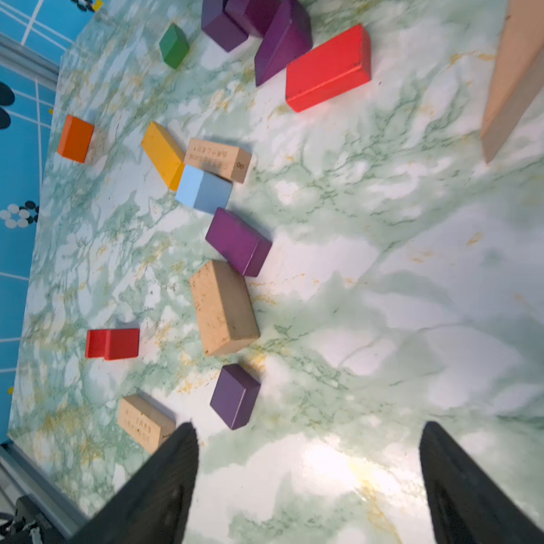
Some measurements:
Measured only along the gripper's pointing direction, how far away from the fingertips is the tan block at pixel column 221, row 299? Tell me briefly.
Answer: Roughly 114 mm ahead of the tips.
How far does the purple brick at pixel column 288, row 42 sit to either side of the jaws? Tell me briefly.
Answer: About 12 mm to the left.
How far does the hand need to go straight ahead to be even with the purple brick at pixel column 288, row 42? Tell me briefly.
Answer: 206 mm from the fingertips.
Estimate how much forward motion is left before the fingertips draw level with the red block at pixel column 333, row 69. Tell me briefly.
Answer: About 166 mm, forward only.
How far left or right should I steer the arm to line up with the red block at pixel column 333, row 69? Tell me briefly.
Answer: It's 19 mm to the right.
What is the distance that the fingertips are from the purple cube at pixel column 236, row 391? Tell me briefly.
Answer: My estimate: 125 mm.
vertical offset, wrist-cam image, gripper line to the purple brick at pixel column 288, row 42
Tell me briefly.
Answer: Jog 126 mm up.
Relative to the gripper, how far over to the left or right is the tan block at pixel column 221, row 299? Tell me briefly.
Answer: Should be 55 mm to the left.
